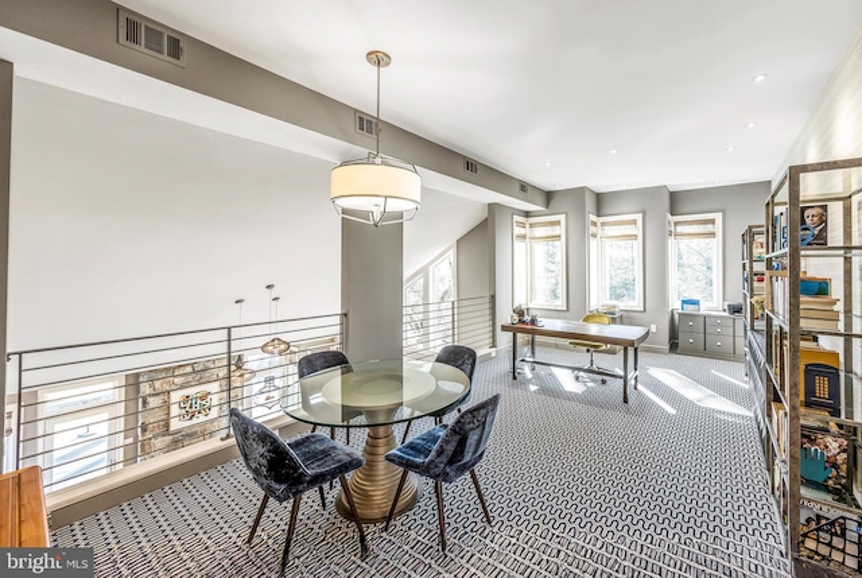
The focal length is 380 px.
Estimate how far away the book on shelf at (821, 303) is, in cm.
182.0
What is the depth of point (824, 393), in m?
1.767
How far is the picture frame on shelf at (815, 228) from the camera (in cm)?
182.3
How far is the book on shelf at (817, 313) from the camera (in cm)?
181.2
